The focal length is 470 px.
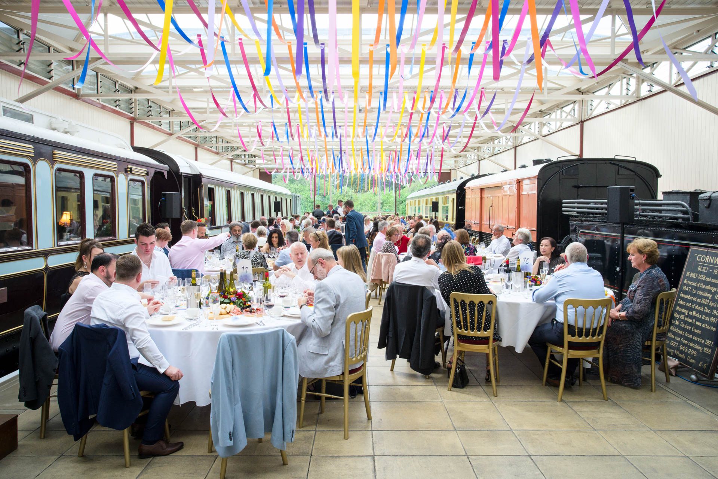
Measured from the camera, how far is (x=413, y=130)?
68.7ft

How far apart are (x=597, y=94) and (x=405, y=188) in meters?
23.1

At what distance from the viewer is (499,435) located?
3457 millimetres

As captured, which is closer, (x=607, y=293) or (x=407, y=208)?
(x=607, y=293)

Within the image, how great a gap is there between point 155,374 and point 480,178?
48.8 feet

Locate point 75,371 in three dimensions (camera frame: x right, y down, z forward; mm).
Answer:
(-1815, 843, 2984)

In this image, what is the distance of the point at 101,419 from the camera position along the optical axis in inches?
114

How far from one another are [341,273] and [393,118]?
16.7 m

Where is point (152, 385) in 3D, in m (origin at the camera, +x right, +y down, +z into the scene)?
(-1.38, 0.97, 3.11)

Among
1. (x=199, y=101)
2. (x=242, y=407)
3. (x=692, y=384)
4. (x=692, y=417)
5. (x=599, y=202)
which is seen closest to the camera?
(x=242, y=407)

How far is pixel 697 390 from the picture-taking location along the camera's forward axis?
4348 mm

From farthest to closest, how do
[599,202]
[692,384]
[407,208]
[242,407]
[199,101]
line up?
[407,208] > [199,101] > [599,202] > [692,384] > [242,407]

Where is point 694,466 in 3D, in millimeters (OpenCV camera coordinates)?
(2170, 1468, 3020)

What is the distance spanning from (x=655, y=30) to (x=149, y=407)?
12.4 metres

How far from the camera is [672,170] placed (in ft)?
37.0

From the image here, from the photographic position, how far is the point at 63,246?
546 cm

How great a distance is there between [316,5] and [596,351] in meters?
6.80

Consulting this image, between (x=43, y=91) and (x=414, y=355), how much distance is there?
929 cm

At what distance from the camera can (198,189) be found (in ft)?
38.5

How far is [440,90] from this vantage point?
41.3 ft

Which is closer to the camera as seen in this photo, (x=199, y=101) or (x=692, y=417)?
(x=692, y=417)

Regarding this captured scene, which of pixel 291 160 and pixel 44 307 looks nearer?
pixel 44 307

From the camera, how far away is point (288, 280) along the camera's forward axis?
4.49 meters
